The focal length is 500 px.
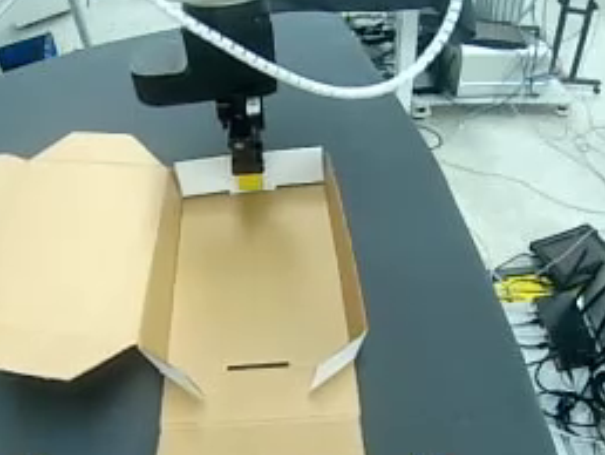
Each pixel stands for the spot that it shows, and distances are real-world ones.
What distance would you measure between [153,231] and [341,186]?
187 mm

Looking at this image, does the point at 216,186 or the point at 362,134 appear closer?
the point at 216,186

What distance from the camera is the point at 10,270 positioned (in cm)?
33.3

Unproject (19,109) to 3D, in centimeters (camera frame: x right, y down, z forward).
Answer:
(-41.5, -19.5, 64.5)

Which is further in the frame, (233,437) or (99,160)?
(99,160)

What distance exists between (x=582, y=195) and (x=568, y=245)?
1.212 feet

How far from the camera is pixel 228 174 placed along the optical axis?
1.532 ft

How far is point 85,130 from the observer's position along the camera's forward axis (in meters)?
0.58

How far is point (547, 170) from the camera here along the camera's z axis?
1.65 m

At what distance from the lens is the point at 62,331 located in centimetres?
30.8

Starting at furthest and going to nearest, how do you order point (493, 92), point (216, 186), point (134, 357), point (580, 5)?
point (580, 5) → point (493, 92) → point (216, 186) → point (134, 357)

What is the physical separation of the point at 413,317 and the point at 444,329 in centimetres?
2.6

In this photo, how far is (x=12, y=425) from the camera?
1.021 feet

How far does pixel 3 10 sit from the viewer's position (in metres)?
1.27

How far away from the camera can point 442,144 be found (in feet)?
5.69

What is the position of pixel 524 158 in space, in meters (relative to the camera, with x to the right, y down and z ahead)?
(0.819, -0.274, 1.686)

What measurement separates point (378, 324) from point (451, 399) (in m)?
0.08

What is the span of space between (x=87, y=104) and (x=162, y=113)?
0.13 meters

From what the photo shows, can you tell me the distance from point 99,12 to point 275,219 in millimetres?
3252

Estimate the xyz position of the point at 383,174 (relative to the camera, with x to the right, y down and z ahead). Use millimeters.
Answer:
(81, -54, 489)

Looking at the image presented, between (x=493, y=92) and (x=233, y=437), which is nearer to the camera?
(x=233, y=437)

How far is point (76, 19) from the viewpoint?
6.912 ft

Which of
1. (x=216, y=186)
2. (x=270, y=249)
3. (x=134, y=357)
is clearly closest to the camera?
(x=134, y=357)
